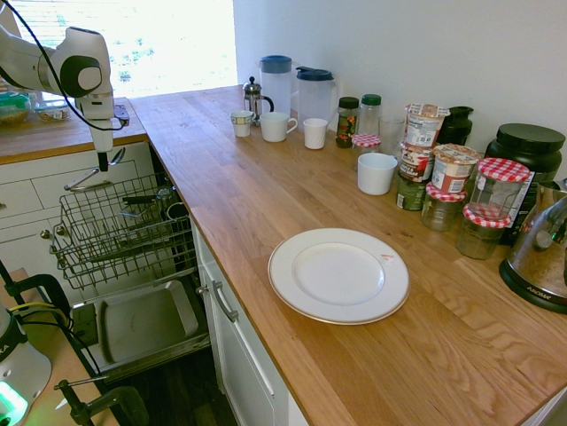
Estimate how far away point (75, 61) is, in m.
0.694
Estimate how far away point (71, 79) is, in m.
0.694
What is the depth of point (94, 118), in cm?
78.7
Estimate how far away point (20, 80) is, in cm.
70.5
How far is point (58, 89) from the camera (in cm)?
70.2
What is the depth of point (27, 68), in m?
0.686
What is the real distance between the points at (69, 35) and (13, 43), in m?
0.102
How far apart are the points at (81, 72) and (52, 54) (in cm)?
5.6
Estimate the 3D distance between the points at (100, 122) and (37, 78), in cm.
14.1
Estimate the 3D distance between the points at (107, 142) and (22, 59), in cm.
21.8
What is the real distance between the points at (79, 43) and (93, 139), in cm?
20.5
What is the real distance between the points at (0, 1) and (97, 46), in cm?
24.9
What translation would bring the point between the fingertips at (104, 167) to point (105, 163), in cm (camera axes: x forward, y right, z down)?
-1.5, 1.3, -0.8
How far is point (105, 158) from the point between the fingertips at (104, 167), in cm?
3.8
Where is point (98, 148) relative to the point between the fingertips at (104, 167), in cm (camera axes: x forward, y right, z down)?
-13.1, 5.6, -2.7
